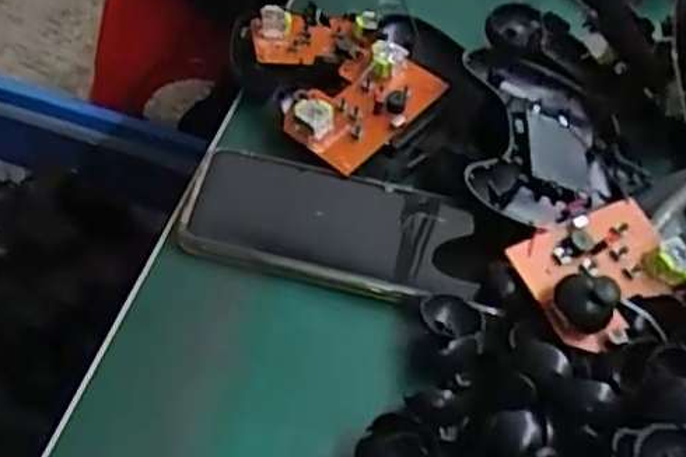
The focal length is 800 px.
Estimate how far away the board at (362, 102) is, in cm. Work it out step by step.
Opposite edges: (262, 8), (399, 136)
Real size ≈ 11.5 cm
Size in pixels = √((399 − 262)² + (136 − 8)²) = 187 px
Distance = focal length × real size / size in pixels = 800 × 11.5 / 187 = 49.2 cm
